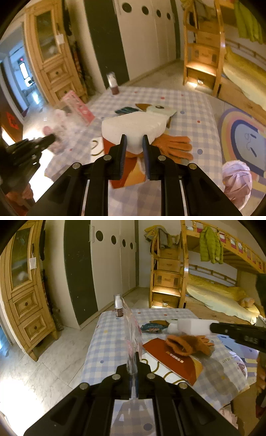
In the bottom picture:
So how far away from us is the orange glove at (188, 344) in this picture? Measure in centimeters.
Close to 21.3 centimeters.
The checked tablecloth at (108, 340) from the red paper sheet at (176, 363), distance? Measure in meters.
Around 0.200 meters, point to point.
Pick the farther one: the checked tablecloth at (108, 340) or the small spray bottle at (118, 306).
My answer is the small spray bottle.
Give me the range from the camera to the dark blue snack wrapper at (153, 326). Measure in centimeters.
30.8 centimeters, roughly.
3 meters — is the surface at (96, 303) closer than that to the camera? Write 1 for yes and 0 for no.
1
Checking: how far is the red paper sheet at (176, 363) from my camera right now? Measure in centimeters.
Looks like 21.4 centimeters.
